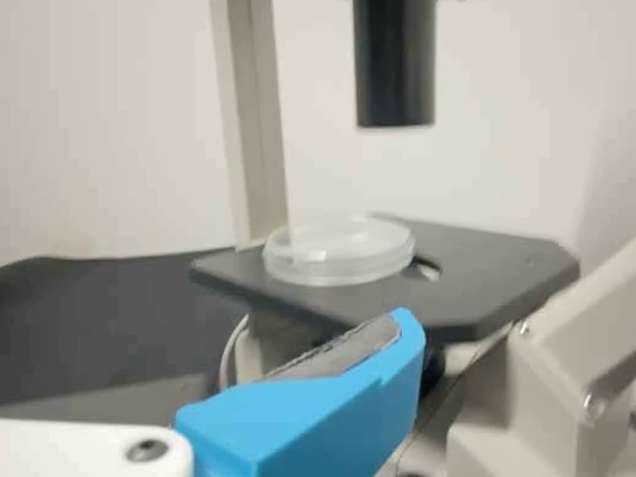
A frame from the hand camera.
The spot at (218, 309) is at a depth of eight hundred thirty-nine millimetres.
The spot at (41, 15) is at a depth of one thousand one hundred twenty-five millimetres.
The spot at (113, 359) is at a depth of six hundred ninety-one millimetres.
